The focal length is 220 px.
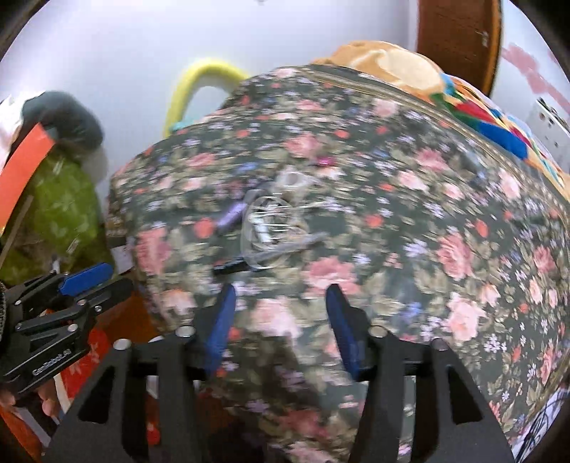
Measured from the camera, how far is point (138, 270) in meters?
0.255

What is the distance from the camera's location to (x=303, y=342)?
18.0 centimetres

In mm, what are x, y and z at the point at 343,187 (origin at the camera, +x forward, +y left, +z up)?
(278, -87, 64)

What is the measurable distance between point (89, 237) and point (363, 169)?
0.723 m

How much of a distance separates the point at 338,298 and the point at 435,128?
1.205 ft

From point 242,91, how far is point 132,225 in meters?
0.401

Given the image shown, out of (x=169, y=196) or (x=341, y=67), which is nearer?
(x=169, y=196)

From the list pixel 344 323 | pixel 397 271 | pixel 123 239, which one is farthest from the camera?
pixel 123 239

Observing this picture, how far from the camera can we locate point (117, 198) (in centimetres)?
30.5

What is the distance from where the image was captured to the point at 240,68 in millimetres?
874

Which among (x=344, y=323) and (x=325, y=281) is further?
(x=325, y=281)

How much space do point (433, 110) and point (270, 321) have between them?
0.448 metres

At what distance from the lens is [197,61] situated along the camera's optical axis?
28.37 inches

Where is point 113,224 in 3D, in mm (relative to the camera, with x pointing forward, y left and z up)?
(425, 401, 27)

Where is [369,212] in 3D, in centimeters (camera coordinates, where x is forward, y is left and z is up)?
(25.0, -11.1, 2.8)

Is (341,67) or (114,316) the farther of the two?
(114,316)

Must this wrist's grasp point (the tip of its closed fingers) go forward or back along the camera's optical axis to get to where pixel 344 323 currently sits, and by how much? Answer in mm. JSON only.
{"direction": "back", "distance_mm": 45}

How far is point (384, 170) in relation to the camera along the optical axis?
28.5 cm

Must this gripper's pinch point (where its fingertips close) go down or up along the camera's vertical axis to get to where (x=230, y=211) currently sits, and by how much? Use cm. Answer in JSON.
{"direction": "up", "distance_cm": 6.6}

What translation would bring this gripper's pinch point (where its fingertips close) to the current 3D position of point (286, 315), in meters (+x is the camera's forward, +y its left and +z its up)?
(0.068, -0.007, -0.038)

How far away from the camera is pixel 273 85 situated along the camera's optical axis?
426mm

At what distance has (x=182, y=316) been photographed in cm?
22.2

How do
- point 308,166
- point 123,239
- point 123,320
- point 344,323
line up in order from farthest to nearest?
point 123,320
point 123,239
point 308,166
point 344,323

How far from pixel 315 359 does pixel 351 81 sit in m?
0.526

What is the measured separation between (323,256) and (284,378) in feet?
0.428

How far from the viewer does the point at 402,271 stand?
0.660 feet

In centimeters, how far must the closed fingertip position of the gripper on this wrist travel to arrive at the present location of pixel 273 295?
8.4
